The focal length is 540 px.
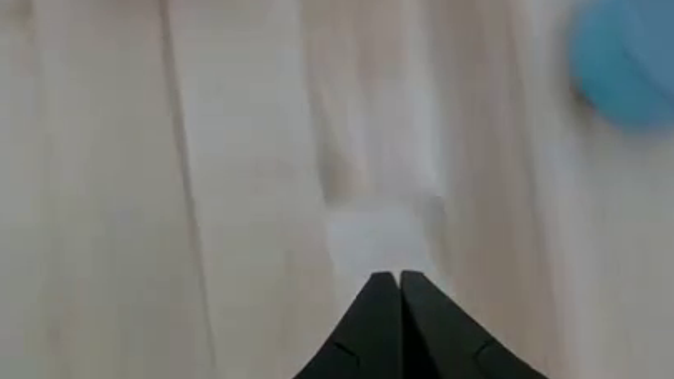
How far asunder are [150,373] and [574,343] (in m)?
0.16

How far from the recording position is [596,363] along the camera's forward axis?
7.97 inches

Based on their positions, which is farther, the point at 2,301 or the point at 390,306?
the point at 2,301

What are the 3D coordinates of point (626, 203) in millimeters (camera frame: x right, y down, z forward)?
(115, 6, 211)

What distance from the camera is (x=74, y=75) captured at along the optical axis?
0.19m

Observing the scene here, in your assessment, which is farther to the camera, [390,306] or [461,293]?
[461,293]

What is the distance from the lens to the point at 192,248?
0.19 m

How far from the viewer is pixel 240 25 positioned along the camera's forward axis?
0.657 feet

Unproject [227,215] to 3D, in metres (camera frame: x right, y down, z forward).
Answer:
(-0.039, 0.009, 0.192)

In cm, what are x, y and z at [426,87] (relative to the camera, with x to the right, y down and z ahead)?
(3.4, -3.9, 20.6)

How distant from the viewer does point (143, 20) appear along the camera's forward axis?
19.6 cm

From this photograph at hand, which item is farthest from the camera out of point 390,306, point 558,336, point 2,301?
point 558,336

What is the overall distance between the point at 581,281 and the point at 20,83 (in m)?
0.22

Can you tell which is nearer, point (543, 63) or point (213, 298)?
point (213, 298)

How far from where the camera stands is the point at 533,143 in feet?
0.69

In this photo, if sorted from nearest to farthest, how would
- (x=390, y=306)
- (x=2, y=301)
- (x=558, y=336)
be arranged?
(x=390, y=306), (x=2, y=301), (x=558, y=336)

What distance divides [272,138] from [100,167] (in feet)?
0.20

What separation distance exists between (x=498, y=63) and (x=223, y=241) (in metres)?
0.13

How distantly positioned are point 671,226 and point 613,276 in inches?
1.29

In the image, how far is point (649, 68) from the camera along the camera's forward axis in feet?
0.60

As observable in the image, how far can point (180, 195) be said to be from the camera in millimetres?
191

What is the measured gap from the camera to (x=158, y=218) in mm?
189

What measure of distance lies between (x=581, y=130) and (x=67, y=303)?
0.20 metres
